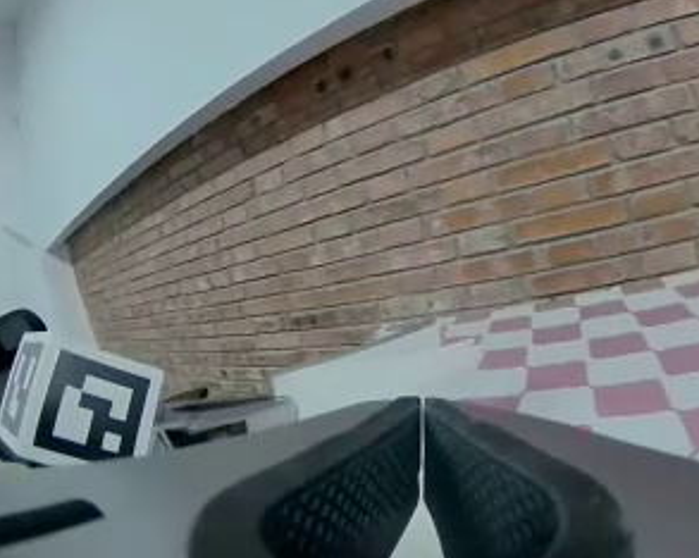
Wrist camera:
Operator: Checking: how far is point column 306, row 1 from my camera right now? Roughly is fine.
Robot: 63 centimeters, roughly.
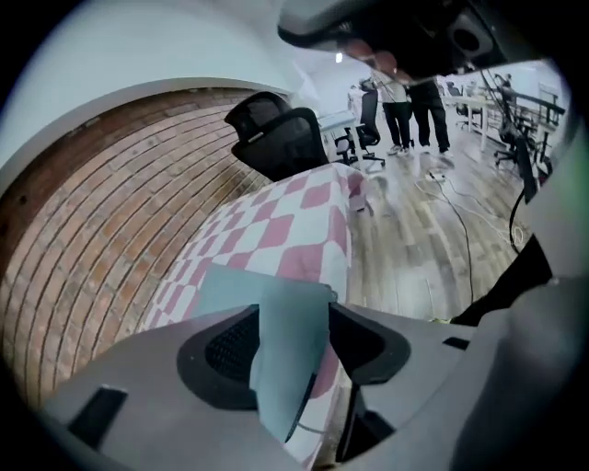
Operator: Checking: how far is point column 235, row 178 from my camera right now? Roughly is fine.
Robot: 79 centimeters, roughly.
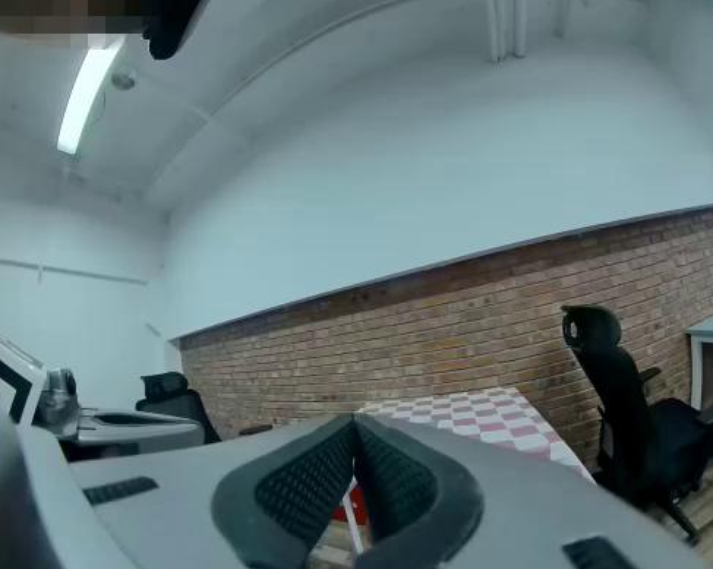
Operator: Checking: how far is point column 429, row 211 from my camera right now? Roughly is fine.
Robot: 110 centimeters, roughly.
